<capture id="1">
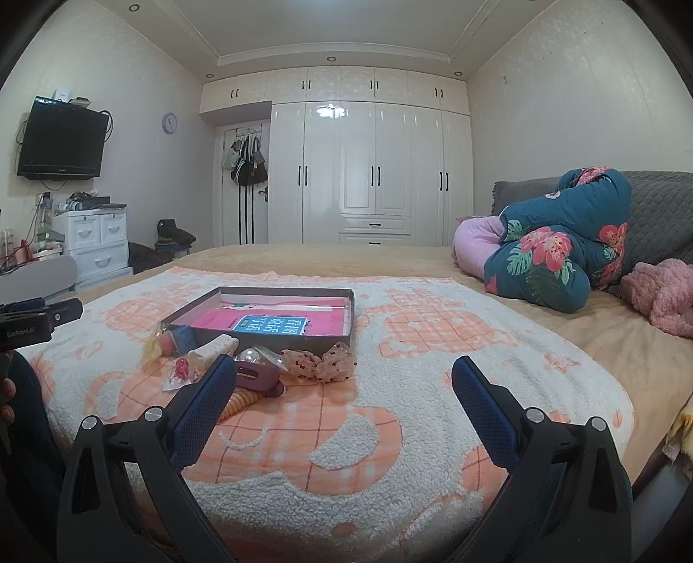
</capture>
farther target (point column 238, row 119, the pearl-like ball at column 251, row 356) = point column 238, row 119
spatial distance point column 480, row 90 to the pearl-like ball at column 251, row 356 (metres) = 3.39
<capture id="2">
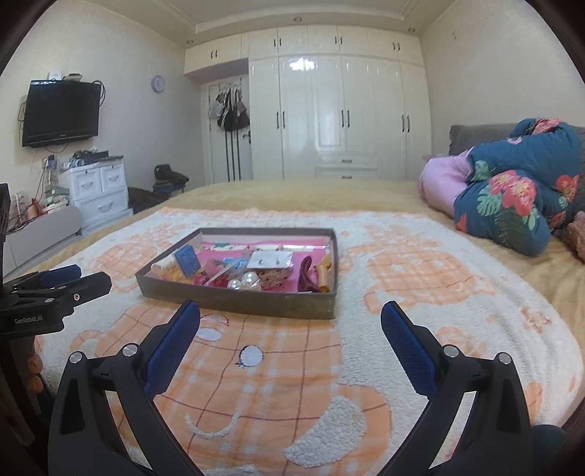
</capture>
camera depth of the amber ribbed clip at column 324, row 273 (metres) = 0.32
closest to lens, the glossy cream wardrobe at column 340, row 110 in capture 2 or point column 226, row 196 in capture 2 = point column 226, row 196 in capture 2
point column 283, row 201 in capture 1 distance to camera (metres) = 2.79
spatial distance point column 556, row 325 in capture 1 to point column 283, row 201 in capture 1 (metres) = 2.80
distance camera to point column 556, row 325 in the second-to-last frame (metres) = 0.42
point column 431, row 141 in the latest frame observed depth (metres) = 2.30
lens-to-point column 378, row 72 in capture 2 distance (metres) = 2.10
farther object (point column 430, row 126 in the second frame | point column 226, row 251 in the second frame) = point column 430, row 126 in the second frame
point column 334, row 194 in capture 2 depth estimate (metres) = 1.05
